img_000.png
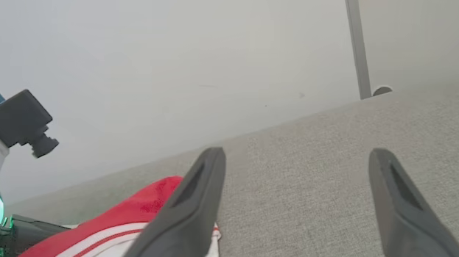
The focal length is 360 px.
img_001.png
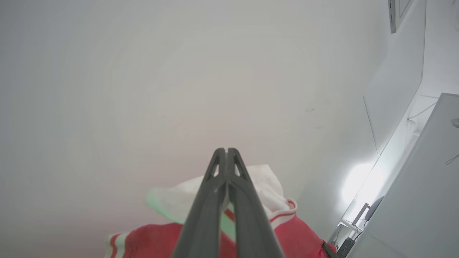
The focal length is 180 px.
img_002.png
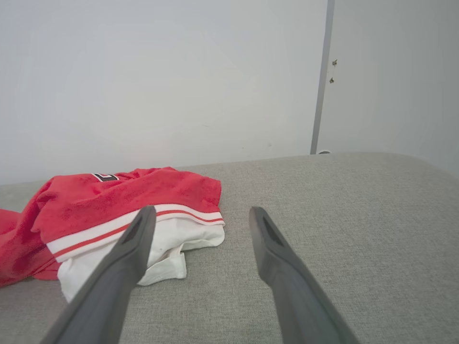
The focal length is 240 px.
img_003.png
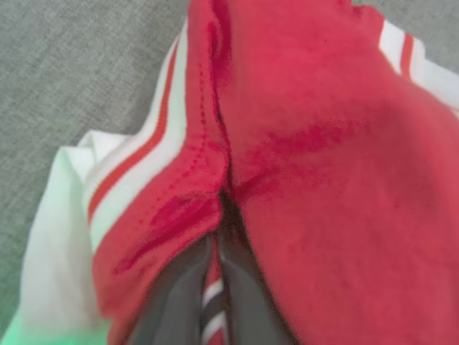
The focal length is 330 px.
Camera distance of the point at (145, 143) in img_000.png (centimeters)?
61.5
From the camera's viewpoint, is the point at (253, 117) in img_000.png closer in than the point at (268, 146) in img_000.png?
no
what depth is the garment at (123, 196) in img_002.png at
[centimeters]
20.4
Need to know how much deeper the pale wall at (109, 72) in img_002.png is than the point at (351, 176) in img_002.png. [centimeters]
11.6
